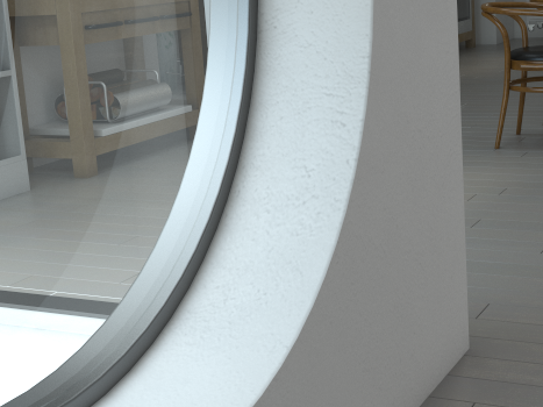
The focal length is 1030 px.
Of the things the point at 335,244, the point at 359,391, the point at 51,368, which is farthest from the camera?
the point at 51,368

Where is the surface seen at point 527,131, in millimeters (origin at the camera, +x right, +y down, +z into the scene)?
(1417, -395, 5623)

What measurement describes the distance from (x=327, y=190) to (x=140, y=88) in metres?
34.4

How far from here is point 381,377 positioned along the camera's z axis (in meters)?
2.14

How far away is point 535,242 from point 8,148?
4343cm

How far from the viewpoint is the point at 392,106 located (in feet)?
6.96

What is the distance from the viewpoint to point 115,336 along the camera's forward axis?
1772 centimetres

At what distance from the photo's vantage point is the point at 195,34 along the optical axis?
1389 inches

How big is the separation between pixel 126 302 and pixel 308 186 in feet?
52.8

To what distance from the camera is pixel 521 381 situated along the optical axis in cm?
243

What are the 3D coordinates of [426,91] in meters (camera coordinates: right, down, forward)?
(0.35, -0.25, 2.29)

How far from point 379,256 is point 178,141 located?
34.0 metres

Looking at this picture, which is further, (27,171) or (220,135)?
(27,171)

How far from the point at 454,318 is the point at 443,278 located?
14 cm

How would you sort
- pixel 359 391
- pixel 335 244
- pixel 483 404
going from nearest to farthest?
1. pixel 335 244
2. pixel 359 391
3. pixel 483 404

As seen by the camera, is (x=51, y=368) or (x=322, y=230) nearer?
(x=322, y=230)

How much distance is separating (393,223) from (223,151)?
39 centimetres

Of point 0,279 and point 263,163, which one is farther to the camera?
point 0,279

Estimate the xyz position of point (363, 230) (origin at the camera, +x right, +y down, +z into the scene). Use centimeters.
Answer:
(18, 5, 202)

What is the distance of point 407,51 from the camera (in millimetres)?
2184

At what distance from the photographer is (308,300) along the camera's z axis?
185 centimetres

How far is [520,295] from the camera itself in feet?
9.89

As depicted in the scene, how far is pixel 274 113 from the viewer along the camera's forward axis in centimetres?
209
